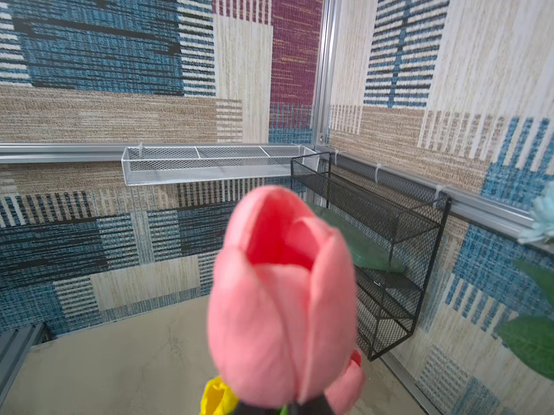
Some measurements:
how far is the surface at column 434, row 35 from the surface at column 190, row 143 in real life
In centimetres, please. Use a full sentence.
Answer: The direct distance between the surface at column 190, row 143 and the surface at column 434, row 35 works out to 52.9 cm.
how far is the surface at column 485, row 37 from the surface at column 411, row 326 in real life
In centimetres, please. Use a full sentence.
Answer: The direct distance between the surface at column 411, row 326 and the surface at column 485, row 37 works out to 48.9 cm.
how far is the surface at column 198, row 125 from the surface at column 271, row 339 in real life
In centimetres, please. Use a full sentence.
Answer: The direct distance between the surface at column 271, row 339 and the surface at column 198, row 125 works out to 58.6 cm.
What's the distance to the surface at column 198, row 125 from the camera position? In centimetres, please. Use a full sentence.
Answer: Looking through the camera, the surface at column 198, row 125 is about 57.1 cm away.
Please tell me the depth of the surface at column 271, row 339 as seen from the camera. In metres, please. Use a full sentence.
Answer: The surface at column 271, row 339 has a depth from the camera of 0.062 m.
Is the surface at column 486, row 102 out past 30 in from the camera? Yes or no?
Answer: no
